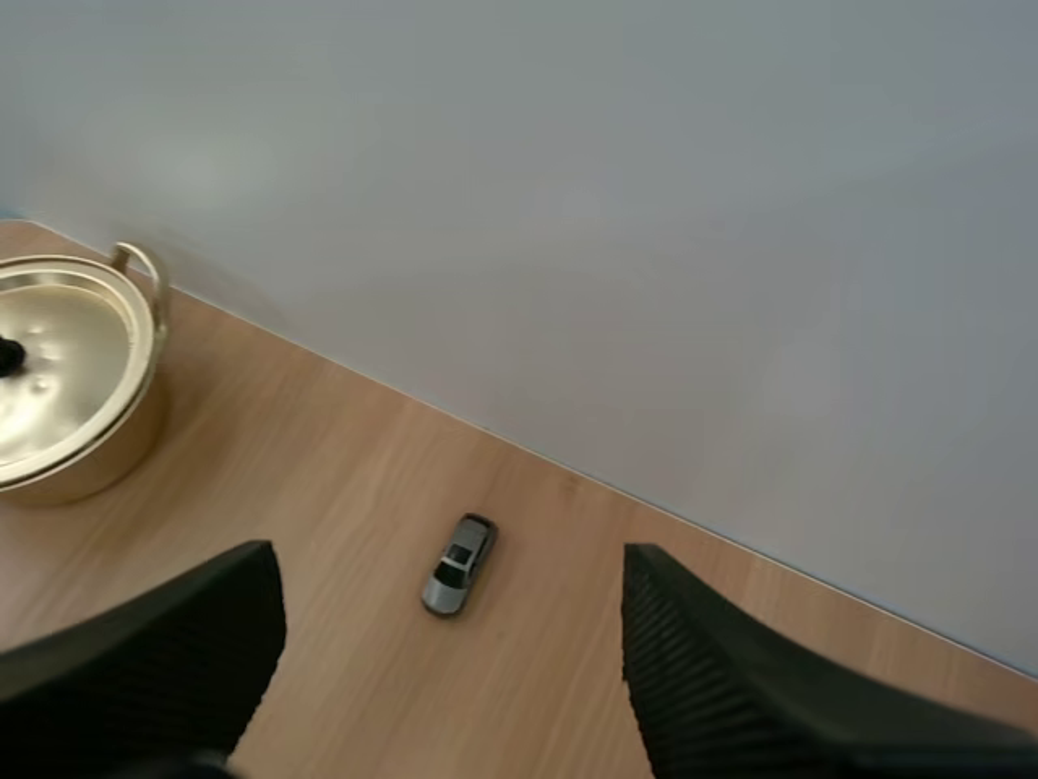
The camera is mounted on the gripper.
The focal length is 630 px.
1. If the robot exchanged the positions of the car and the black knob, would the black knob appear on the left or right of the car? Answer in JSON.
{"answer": "right"}
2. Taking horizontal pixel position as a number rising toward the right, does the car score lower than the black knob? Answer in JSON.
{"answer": "no"}
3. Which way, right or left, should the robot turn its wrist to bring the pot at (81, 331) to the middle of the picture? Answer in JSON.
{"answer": "left"}
